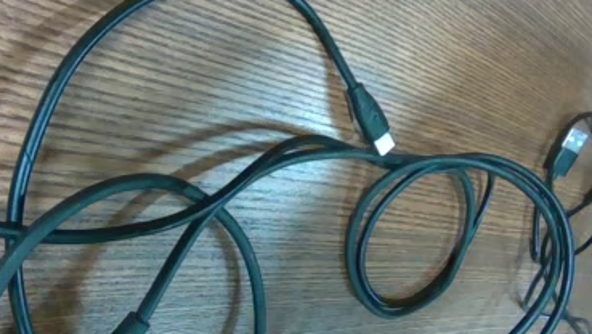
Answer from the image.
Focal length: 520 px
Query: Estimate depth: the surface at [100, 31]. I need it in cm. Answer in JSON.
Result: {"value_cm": 13.2}
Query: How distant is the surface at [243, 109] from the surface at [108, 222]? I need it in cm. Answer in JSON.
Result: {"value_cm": 5.3}
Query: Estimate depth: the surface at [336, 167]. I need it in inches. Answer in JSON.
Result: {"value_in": 7.8}
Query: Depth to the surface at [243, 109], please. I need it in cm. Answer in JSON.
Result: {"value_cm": 16.7}
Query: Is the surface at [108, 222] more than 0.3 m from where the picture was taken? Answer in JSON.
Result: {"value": false}
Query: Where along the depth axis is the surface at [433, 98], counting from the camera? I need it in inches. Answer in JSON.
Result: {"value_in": 8.9}
